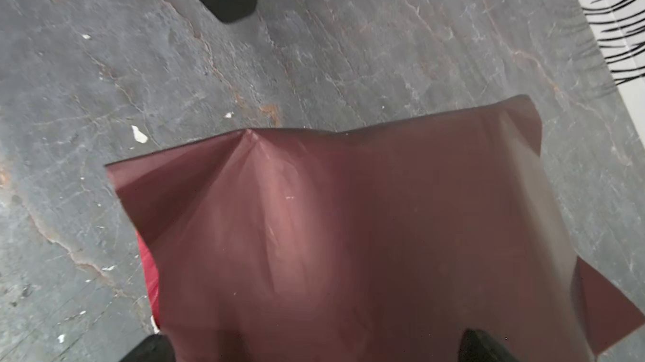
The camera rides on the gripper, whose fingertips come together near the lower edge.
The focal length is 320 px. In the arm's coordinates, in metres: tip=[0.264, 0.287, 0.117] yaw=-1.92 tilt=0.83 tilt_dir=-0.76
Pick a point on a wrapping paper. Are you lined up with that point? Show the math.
Wrapping paper: at (330, 250)
Spot straight below the gripper: (246, 304)
Offset right in the picture ≈ 0.017 m
Offset up in the picture ≈ 0.027 m
Picture right, in the arm's axes = (cos(yaw), sin(yaw)) = (cos(-1.92), sin(-1.92)) = (-0.342, -0.940)
Picture up, in the arm's axes = (-sin(yaw), cos(yaw)) = (0.940, -0.342)
Move = offset right * picture right + offset up * picture up = 0.017 * (-0.342, -0.940) + 0.027 * (0.940, -0.342) = (0.020, -0.025) m
New position = tip + move = (0.264, 0.287) + (0.020, -0.025) = (0.284, 0.262) m
Distance to move = sqrt(0.020^2 + (-0.025)^2) = 0.032 m
Lined up (within 0.02 m)? 0.032 >= 0.02, so no
